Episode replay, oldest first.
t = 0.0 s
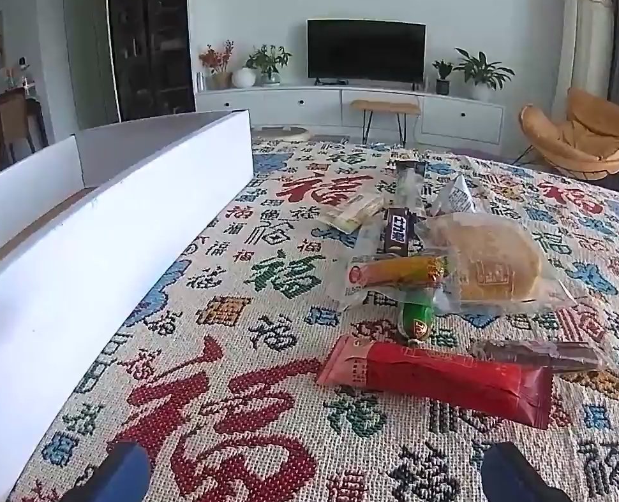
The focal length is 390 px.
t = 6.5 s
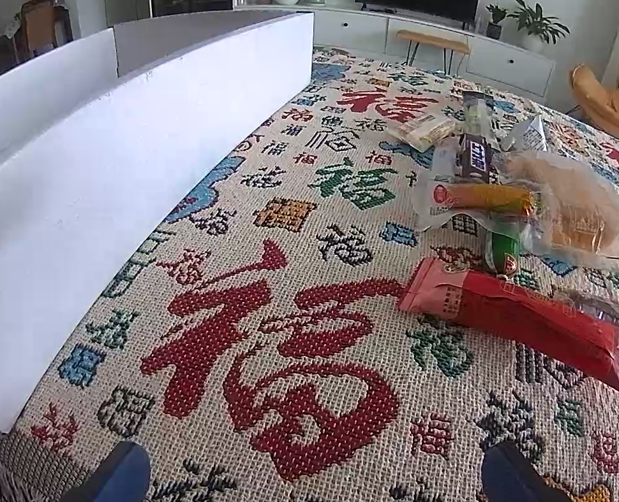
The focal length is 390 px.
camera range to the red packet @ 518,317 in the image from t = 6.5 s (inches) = 6.7
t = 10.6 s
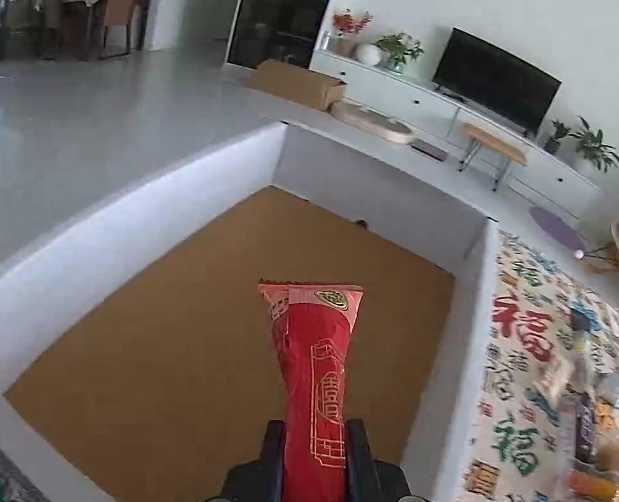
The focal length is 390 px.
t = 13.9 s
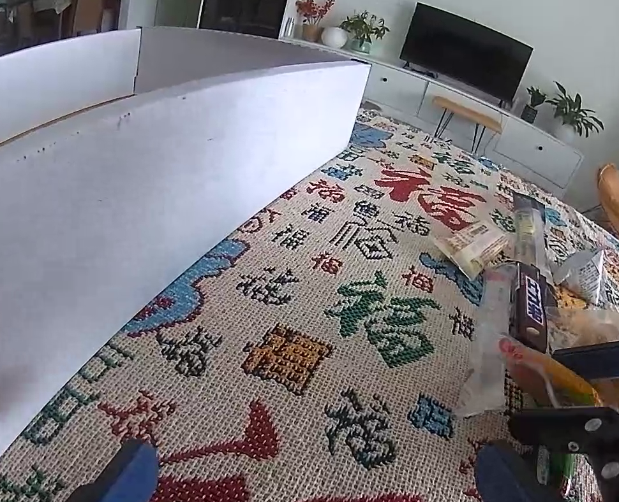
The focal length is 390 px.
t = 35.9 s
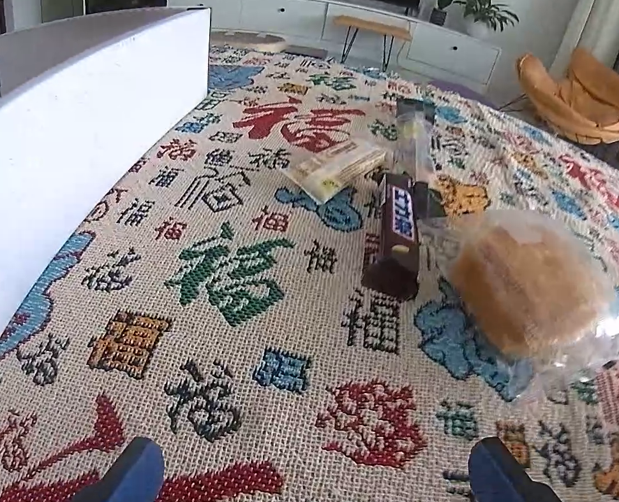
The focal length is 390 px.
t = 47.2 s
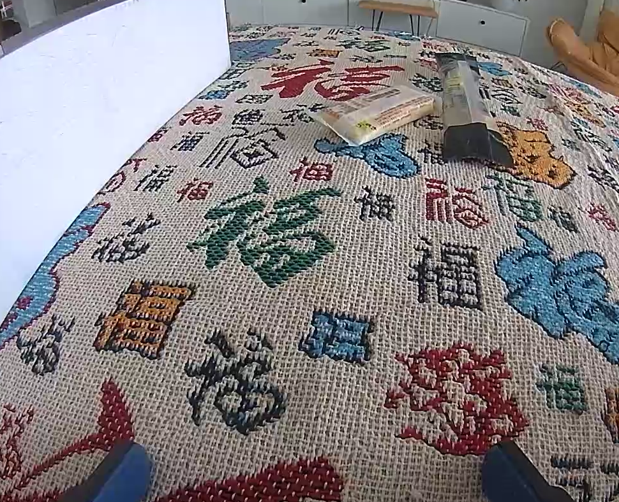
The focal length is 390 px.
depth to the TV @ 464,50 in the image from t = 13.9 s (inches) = 95.8
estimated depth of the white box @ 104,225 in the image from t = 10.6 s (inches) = 11.4
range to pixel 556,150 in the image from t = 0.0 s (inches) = 66.9
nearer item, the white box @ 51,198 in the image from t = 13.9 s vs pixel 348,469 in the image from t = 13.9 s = white box @ 51,198 in the image from t = 13.9 s
